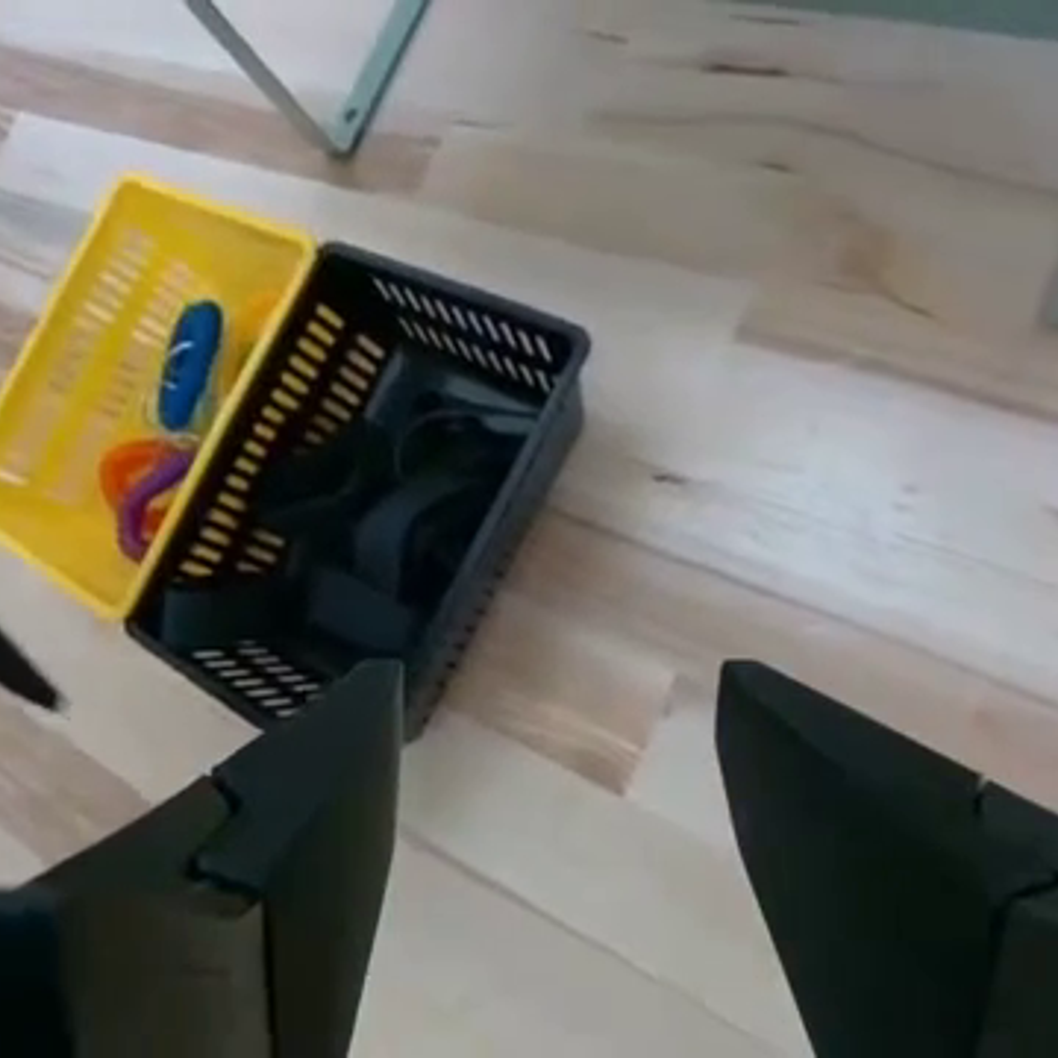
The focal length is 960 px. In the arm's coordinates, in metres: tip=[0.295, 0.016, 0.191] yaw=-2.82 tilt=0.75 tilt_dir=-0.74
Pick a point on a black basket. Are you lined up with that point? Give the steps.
Black basket: at (515, 386)
Spot straight below the gripper: (794, 764)
Offset right in the image ≈ -0.084 m
Offset up in the image ≈ 0.136 m
Image right, in the arm's axes = (cos(yaw), sin(yaw)) = (cos(-2.82), sin(-2.82)) = (-0.949, -0.316)
Image up, in the arm's axes = (-sin(yaw), cos(yaw)) = (0.316, -0.949)
Move = offset right × image right + offset up × image up = -0.084 × (-0.949, -0.316) + 0.136 × (0.316, -0.949) = (0.123, -0.103) m
Goal = tip + move = (0.295, 0.016) + (0.123, -0.103) = (0.418, -0.087) m
Length of the move = √(0.123² + (-0.103)²) = 0.160 m
Lined up (within 0.02 m)? 0.160 ≥ 0.02, so no
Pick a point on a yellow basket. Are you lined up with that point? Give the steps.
Yellow basket: at (54, 365)
Spot straight below the gripper: (794, 764)
Offset right in the image ≈ -0.270 m
Offset up in the image ≈ 0.162 m
Image right, in the arm's axes = (cos(yaw), sin(yaw)) = (cos(-2.82), sin(-2.82)) = (-0.949, -0.316)
Image up, in the arm's axes = (-sin(yaw), cos(yaw)) = (0.316, -0.949)
Move = offset right × image right + offset up × image up = -0.270 × (-0.949, -0.316) + 0.162 × (0.316, -0.949) = (0.307, -0.068) m
Goal = tip + move = (0.295, 0.016) + (0.307, -0.068) = (0.602, -0.052) m
Length of the move = √(0.307² + (-0.068)²) = 0.314 m
Lined up (within 0.02 m)? 0.314 ≥ 0.02, so no
